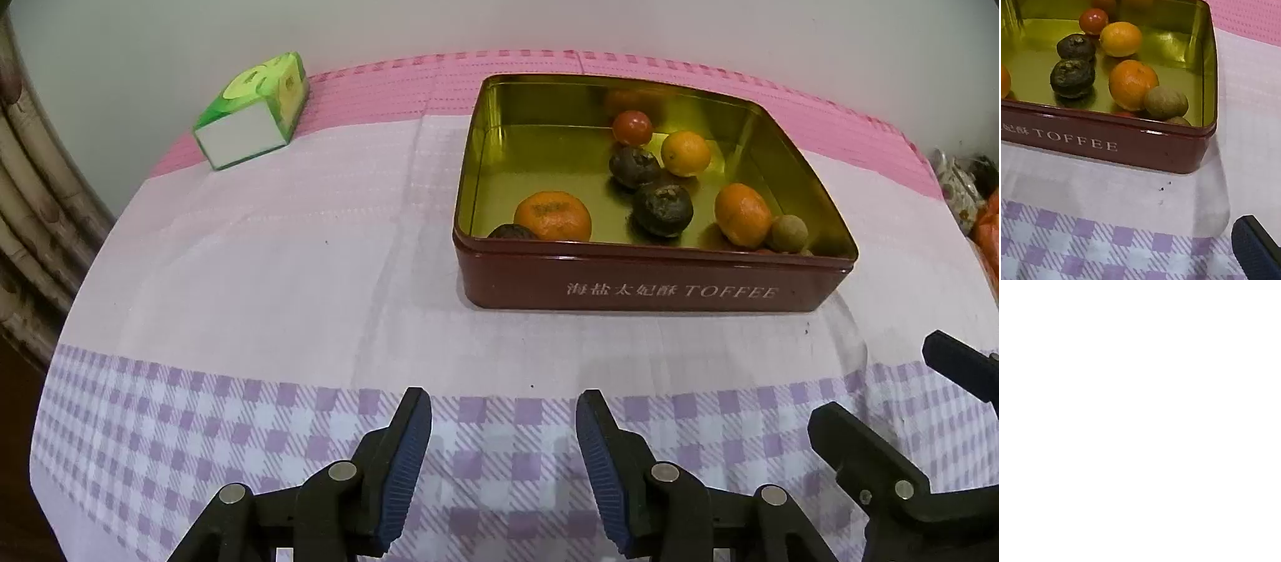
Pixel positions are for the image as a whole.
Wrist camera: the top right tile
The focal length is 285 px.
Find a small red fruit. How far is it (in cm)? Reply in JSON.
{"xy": [1093, 21], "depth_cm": 27.7}
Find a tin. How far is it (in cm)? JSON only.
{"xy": [1078, 141], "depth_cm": 19.2}
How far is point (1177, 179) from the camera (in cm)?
19.6
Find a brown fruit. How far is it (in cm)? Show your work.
Position in the image: (1166, 102)
Edge pixels: (1143, 102), (1188, 102)
Size in the image = 1188 - 1143 = 45 px
True size ~ 3.2 cm
Distance from the camera = focal length * true size / size in the image = 285 * 3.2 / 45 = 20.3 cm
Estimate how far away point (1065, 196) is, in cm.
18.9
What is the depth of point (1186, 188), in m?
0.192
